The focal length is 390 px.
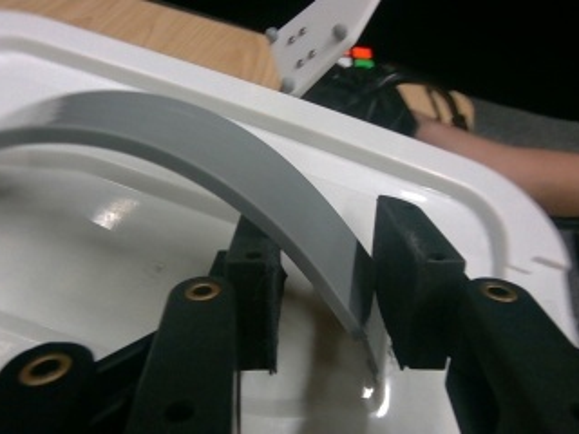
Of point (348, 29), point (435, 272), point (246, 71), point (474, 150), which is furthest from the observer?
point (246, 71)

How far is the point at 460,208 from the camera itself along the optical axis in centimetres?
15.3

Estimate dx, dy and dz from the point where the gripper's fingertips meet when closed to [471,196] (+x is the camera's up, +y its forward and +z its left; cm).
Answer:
(1.6, 3.7, -6.0)

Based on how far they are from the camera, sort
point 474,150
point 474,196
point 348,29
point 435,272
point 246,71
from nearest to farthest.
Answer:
1. point 435,272
2. point 474,196
3. point 348,29
4. point 474,150
5. point 246,71

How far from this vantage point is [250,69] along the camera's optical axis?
396mm

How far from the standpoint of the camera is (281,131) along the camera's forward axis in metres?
0.156

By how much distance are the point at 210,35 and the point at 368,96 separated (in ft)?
0.957

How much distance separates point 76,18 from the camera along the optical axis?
1.364 feet

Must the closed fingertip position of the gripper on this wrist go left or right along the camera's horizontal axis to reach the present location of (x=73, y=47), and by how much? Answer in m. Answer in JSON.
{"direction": "left", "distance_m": 0.101}

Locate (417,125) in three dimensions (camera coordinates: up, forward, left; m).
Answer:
(0.051, 0.219, -0.071)

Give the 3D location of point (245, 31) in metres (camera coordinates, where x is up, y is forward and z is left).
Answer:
(0.207, 0.437, 0.049)

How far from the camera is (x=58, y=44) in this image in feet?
0.540

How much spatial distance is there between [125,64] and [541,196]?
273 millimetres

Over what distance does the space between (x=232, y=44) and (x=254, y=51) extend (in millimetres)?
26

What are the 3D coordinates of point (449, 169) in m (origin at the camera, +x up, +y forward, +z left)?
(0.019, 0.154, -0.063)

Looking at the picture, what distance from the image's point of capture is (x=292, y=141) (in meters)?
0.157

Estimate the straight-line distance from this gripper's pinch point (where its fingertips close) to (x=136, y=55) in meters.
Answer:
0.121

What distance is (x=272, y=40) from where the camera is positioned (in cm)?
21.7

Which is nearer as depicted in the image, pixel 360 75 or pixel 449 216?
pixel 449 216

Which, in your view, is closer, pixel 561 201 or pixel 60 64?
pixel 60 64

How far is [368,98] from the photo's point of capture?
0.660ft

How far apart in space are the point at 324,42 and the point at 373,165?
0.251 feet

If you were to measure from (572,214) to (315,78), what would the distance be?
0.733ft

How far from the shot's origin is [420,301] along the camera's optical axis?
2.96 inches

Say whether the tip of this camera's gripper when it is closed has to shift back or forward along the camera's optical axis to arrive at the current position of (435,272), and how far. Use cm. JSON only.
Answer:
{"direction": "back", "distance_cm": 4.0}

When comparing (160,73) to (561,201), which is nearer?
(160,73)

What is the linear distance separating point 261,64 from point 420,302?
0.375 metres
